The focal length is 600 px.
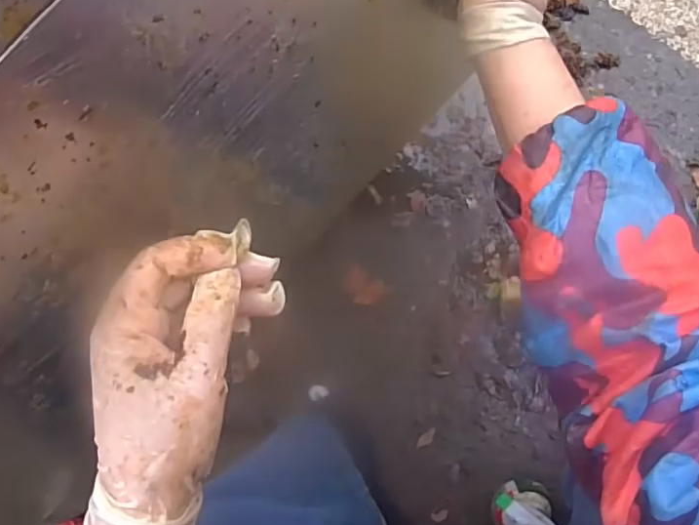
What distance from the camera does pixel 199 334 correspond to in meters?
0.246

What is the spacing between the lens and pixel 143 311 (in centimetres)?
24.4

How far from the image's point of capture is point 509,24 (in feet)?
0.980

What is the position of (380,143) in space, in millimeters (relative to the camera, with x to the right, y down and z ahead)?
(23, -85, 424)

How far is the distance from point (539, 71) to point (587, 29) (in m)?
0.734

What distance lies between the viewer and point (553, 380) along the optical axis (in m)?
0.339

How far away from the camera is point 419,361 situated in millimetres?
822

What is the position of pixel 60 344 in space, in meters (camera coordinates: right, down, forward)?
(-0.162, 0.049, 0.305)

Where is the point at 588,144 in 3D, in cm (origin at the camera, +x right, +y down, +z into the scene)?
(12.7, -6.0, 29.3)

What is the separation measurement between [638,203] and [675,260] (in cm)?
3.8

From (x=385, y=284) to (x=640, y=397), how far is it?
0.601 metres

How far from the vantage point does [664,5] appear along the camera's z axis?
2.851ft

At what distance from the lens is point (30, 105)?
0.201 metres

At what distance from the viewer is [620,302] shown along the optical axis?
0.948ft

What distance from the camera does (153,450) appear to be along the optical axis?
22.8 cm
